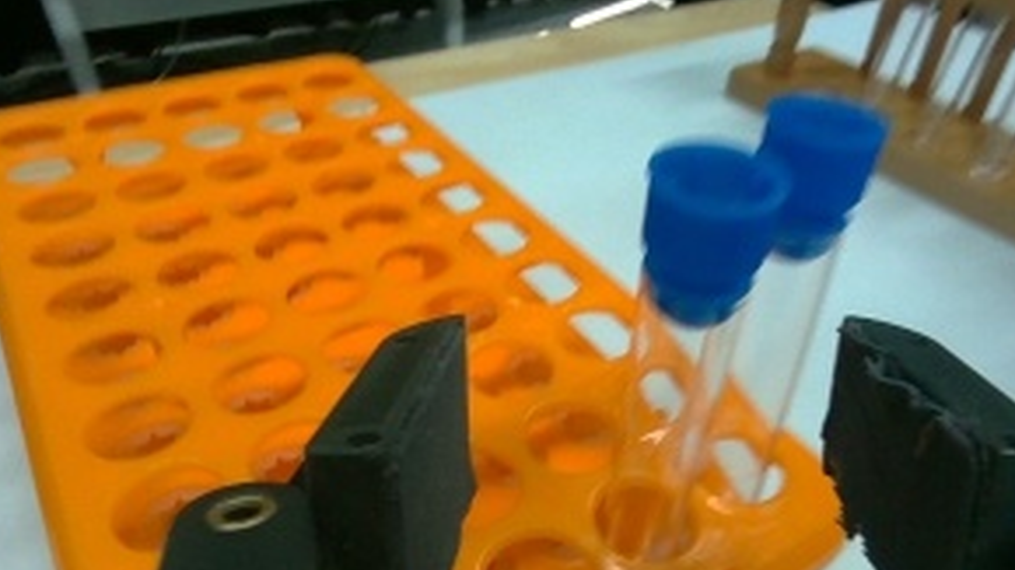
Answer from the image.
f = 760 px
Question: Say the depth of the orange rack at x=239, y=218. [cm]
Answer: 20 cm.

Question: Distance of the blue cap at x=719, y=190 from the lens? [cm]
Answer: 9 cm.

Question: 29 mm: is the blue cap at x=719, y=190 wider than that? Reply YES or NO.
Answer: NO.

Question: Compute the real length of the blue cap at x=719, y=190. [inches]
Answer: 1 in.

